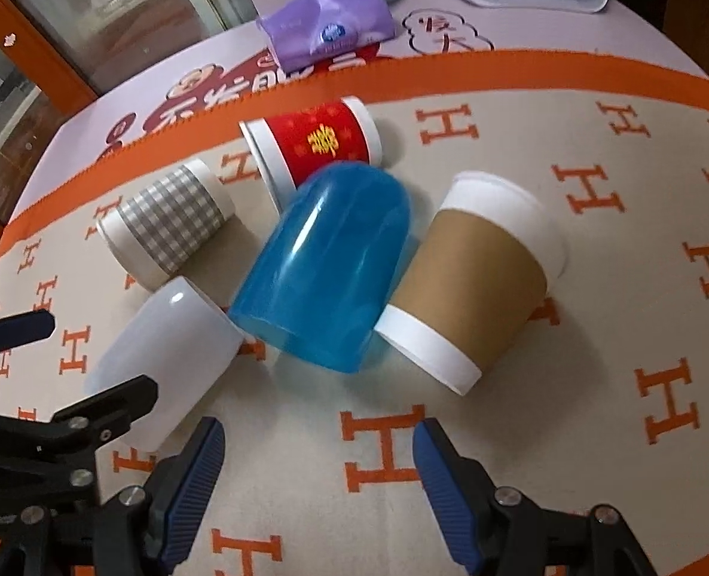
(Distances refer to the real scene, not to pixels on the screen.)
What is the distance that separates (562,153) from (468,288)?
0.176 meters

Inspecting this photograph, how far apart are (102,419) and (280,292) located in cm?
9.0

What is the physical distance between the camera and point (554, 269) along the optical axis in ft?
0.484

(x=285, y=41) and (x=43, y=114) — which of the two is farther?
(x=43, y=114)

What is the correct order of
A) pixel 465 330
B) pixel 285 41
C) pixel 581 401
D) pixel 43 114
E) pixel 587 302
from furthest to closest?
1. pixel 43 114
2. pixel 285 41
3. pixel 587 302
4. pixel 581 401
5. pixel 465 330

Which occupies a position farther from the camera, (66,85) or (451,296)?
(66,85)

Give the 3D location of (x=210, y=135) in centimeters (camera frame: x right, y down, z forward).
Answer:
(-14.0, -15.8, 32.6)

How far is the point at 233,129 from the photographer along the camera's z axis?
0.319m

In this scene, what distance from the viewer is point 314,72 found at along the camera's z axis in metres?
0.339

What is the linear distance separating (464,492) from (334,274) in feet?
0.351

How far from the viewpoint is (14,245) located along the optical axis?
37.5 cm

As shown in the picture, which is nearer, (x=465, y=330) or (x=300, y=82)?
(x=465, y=330)

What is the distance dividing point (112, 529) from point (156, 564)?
0.013m

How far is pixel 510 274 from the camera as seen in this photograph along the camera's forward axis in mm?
141

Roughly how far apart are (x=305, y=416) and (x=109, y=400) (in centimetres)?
10.6

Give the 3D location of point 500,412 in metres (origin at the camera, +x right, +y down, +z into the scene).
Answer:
(0.076, 0.061, 0.169)

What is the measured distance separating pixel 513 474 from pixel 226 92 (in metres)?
0.445

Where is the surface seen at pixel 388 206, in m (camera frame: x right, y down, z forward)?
(0.017, -0.041, 0.181)

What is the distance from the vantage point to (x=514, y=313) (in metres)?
0.147

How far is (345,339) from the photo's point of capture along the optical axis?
15.8 cm

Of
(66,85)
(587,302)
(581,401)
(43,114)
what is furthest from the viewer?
(43,114)

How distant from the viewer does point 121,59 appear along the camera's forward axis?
500 millimetres

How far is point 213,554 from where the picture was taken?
0.524ft
